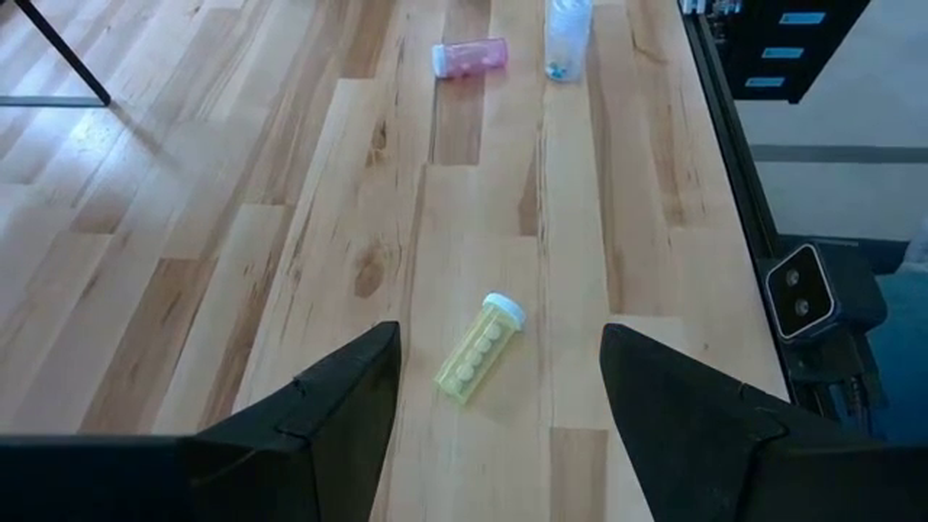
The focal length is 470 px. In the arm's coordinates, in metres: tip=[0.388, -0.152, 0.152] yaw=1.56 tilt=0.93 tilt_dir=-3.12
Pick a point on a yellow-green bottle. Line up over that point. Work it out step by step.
Yellow-green bottle: pixel (480, 345)
Where the gripper would land: (502, 472)
Offset right in the image: about -0.010 m
Offset up in the image: about 0.071 m
Image right, in the arm's axes = (cos(yaw), sin(yaw)) = (cos(1.56), sin(1.56)) = (0.011, 1.000)
Image up, in the arm's axes = (-sin(yaw), cos(yaw)) = (-1.000, 0.011)
Move = offset right * image right + offset up * image up = -0.010 * (0.011, 1.000) + 0.071 * (-1.000, 0.011) = (-0.071, -0.009) m
New position = tip + move = (0.388, -0.152) + (-0.071, -0.009) = (0.317, -0.161) m
Distance to move = sqrt((-0.071)^2 + (-0.009)^2) = 0.072 m
Lined up before moving (within 0.02 m)? 0.072 >= 0.02, so no
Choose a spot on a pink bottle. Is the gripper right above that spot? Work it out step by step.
Pink bottle: pixel (469, 57)
Where the gripper would land: (502, 472)
Offset right in the image: about -0.014 m
Offset up in the image: about 0.326 m
Image right, in the arm's axes = (cos(yaw), sin(yaw)) = (cos(1.56), sin(1.56)) = (0.011, 1.000)
Image up, in the arm's axes = (-sin(yaw), cos(yaw)) = (-1.000, 0.011)
Move = offset right * image right + offset up * image up = -0.014 * (0.011, 1.000) + 0.326 * (-1.000, 0.011) = (-0.326, -0.010) m
New position = tip + move = (0.388, -0.152) + (-0.326, -0.010) = (0.062, -0.162) m
Distance to move = sqrt((-0.326)^2 + (-0.010)^2) = 0.326 m
Lined up (within 0.02 m)? 0.326 >= 0.02, so no
